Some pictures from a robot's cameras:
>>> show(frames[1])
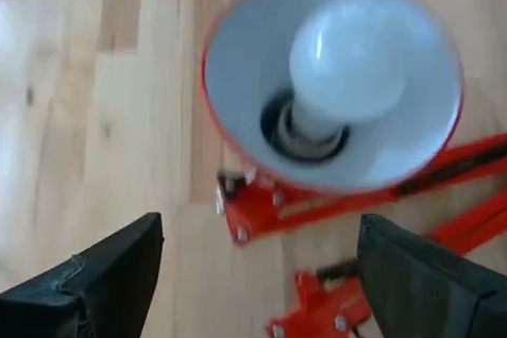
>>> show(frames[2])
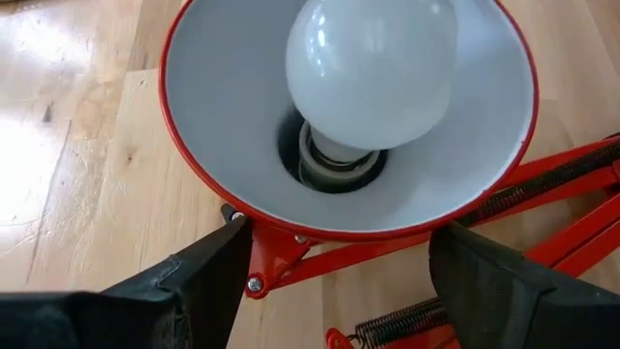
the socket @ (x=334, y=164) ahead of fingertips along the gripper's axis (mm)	34
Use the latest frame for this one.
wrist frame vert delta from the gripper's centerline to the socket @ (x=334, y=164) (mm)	up: 14
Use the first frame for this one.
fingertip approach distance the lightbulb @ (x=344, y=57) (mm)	57
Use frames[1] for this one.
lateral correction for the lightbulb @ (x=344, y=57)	right
